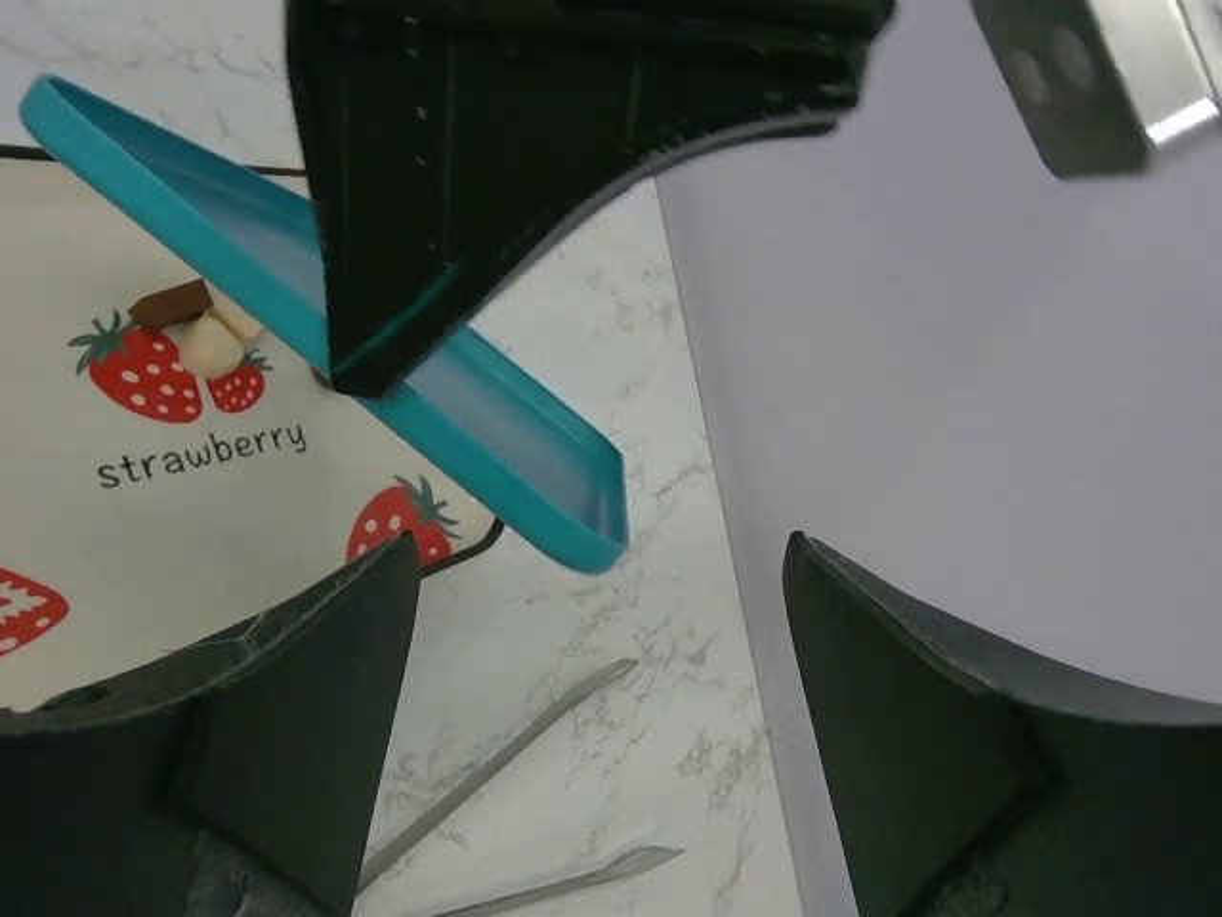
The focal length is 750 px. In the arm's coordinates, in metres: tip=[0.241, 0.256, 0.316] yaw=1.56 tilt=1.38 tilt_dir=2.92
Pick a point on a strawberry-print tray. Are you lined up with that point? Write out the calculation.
Strawberry-print tray: at (176, 501)
Going straight down, the gripper lands at: (118, 696)
Gap right in the picture ~ 0.004 m
Gap up in the picture ~ 0.095 m
Picture right, in the arm's axes = (cos(yaw), sin(yaw)) = (cos(1.56), sin(1.56)) = (0.011, 1.000)
Picture up, in the arm's axes = (-sin(yaw), cos(yaw)) = (-1.000, 0.011)
Move = gap right * picture right + gap up * picture up = 0.004 * (0.011, 1.000) + 0.095 * (-1.000, 0.011) = (-0.095, 0.005) m
New position = tip + move = (0.241, 0.256) + (-0.095, 0.005) = (0.146, 0.261) m
Length of the move = sqrt((-0.095)**2 + 0.005**2) = 0.095 m
Lined up (within 0.02 m)? 0.095 >= 0.02, so no
